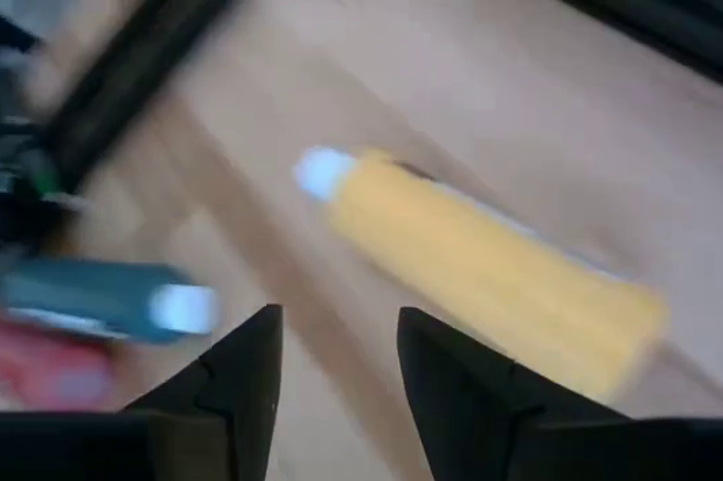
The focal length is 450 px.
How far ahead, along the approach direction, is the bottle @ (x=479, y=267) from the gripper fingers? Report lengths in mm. 69 millimeters
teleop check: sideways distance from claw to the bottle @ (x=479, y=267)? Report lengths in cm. right 6.2 centimeters
